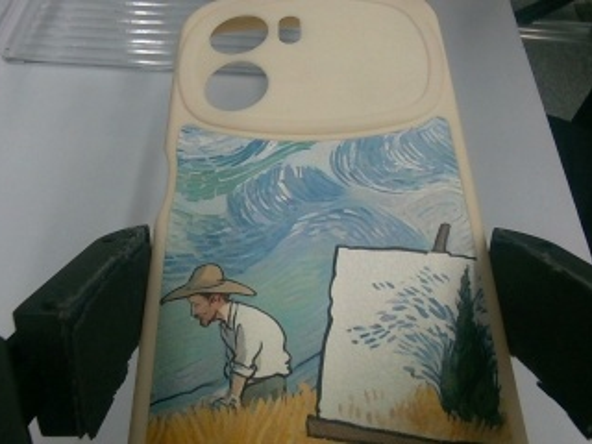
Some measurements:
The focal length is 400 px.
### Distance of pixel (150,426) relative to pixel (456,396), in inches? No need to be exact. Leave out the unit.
2

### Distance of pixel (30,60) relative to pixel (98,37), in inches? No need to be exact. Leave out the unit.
2

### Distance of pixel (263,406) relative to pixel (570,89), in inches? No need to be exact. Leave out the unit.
65

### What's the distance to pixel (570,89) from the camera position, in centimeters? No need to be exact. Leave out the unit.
136

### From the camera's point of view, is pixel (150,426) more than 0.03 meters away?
yes

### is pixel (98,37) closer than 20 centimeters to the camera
no

